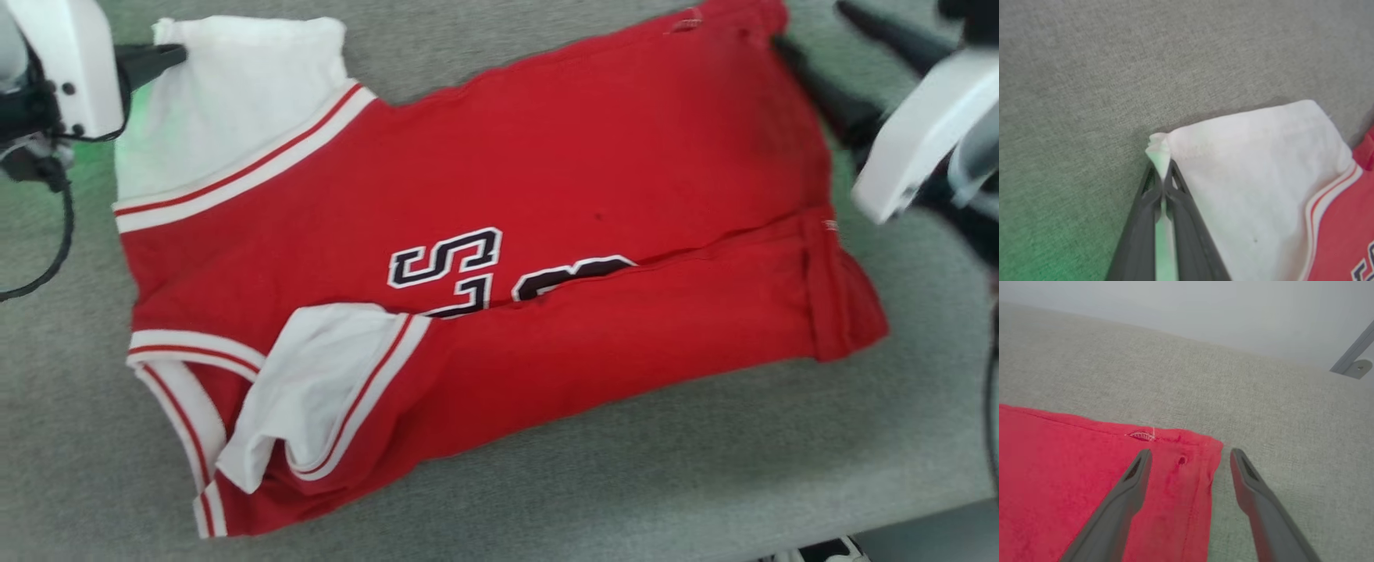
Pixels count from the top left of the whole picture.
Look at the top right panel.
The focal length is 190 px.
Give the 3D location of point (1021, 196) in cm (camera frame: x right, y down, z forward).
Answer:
(-8.4, 2.9, 9.0)

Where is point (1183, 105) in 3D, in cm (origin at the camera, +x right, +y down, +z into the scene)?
(-0.2, -2.3, 12.6)

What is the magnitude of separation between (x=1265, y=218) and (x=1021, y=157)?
154 mm

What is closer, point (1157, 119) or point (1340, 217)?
point (1157, 119)

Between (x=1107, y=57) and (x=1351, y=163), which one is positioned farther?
(x=1351, y=163)

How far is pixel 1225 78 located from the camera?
0.140 metres

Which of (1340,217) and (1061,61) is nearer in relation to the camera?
(1061,61)

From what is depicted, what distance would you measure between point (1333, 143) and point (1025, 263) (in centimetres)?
22.3

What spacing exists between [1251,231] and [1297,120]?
0.286 ft

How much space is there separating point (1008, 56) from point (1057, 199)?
8.3 centimetres

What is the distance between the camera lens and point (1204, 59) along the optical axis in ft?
0.444

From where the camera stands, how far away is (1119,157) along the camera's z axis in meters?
0.109

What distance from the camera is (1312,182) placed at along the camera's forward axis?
159 millimetres

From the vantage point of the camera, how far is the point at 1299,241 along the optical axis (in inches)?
5.94

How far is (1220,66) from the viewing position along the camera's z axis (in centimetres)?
14.0

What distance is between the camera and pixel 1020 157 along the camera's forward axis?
90 millimetres

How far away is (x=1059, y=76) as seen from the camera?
0.328ft
